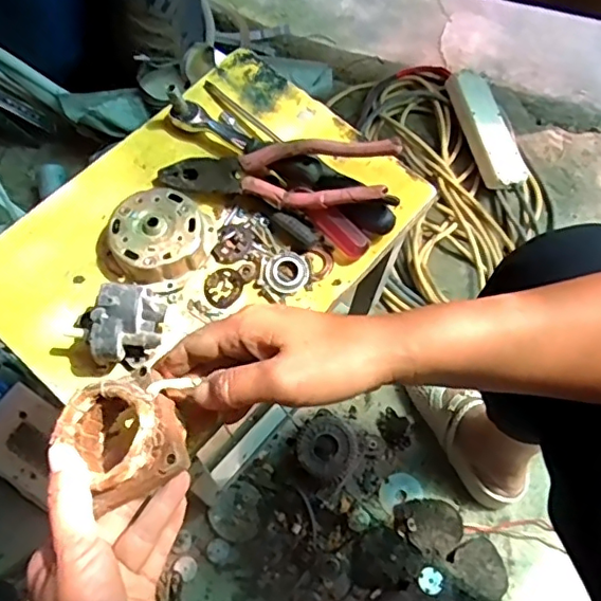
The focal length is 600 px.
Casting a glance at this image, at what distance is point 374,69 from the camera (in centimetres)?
118.5

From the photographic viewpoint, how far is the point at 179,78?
959 mm

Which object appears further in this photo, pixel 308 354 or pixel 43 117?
pixel 43 117

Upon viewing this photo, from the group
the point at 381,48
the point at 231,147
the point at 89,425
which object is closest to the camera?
the point at 89,425

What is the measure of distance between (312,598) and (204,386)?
0.545 m

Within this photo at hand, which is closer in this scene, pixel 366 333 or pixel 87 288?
pixel 366 333

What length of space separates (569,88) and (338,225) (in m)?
0.927

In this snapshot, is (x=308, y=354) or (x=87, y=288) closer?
(x=308, y=354)

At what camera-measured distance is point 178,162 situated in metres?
0.490

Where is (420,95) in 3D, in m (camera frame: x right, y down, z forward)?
(0.212, -0.361, 1.055)

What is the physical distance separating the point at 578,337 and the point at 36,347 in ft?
1.207

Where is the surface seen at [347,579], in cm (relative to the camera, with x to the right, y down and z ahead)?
(6.1, 36.2, 77.7)

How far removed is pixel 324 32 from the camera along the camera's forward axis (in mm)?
1202

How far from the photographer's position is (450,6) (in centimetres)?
122.4

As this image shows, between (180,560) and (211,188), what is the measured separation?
531 mm

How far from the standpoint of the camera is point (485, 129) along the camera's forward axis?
100.6 centimetres

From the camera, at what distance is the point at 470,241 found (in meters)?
0.971

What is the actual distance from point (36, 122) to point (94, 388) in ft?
2.568

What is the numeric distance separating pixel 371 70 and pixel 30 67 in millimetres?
624

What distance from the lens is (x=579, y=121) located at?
3.694ft

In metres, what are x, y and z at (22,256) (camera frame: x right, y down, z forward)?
(-0.219, -0.035, 0.471)

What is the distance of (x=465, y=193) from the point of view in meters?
0.989

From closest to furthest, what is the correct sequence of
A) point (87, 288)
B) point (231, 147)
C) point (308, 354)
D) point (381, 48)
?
point (308, 354)
point (87, 288)
point (231, 147)
point (381, 48)
